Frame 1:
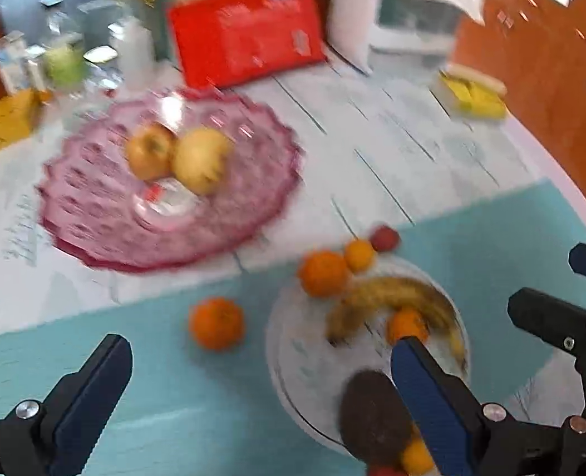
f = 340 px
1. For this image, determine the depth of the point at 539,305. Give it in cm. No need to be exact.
12 cm.
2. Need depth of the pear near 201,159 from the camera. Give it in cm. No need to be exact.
About 33 cm from the camera.
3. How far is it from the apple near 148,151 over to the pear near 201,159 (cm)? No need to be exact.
~7 cm
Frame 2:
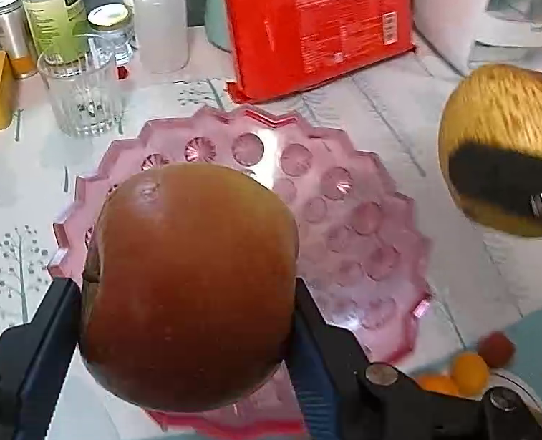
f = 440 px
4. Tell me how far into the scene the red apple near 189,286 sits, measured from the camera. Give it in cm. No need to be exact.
That's 8 cm.
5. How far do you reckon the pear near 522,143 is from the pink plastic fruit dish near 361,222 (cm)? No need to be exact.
About 26 cm apart.
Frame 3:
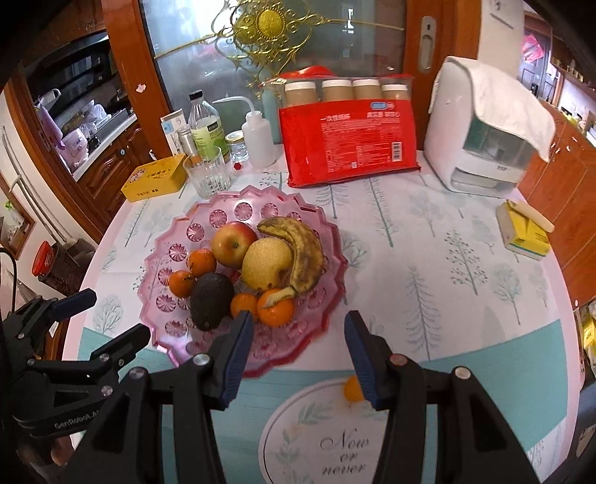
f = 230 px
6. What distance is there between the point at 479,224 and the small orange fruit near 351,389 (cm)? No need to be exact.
Estimated: 41 cm.
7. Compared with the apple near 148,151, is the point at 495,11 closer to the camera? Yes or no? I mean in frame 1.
No.
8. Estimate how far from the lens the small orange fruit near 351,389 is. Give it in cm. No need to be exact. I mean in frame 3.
The camera is 22 cm from the small orange fruit near 351,389.
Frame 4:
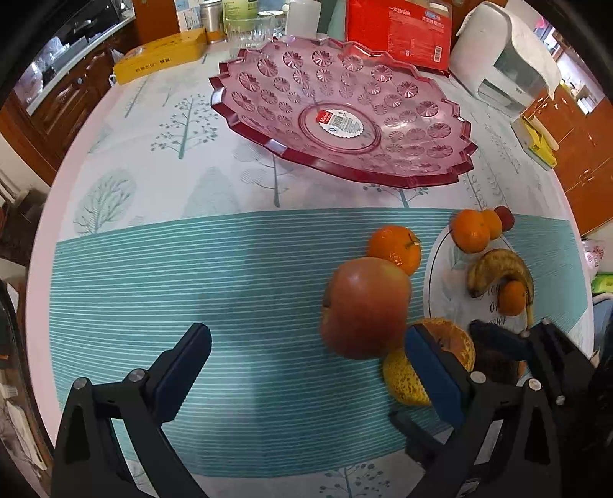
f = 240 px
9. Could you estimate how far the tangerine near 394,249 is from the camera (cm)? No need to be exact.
16 cm.
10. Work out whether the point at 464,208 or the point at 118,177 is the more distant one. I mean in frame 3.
The point at 118,177, I'd say.
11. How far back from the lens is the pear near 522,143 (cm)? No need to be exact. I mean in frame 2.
The pear near 522,143 sits about 11 cm away.
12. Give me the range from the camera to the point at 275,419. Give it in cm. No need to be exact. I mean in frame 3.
Roughly 22 cm from the viewpoint.
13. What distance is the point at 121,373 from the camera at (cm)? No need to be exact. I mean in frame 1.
Close to 9 cm.
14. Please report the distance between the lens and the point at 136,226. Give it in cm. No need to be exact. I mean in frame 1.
Somewhere near 34 cm.
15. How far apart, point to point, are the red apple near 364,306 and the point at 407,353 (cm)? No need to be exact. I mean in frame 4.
4 cm or so.
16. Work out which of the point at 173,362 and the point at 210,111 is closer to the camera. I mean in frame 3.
The point at 173,362 is closer.
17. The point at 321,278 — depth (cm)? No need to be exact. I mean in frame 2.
Somewhere near 36 cm.
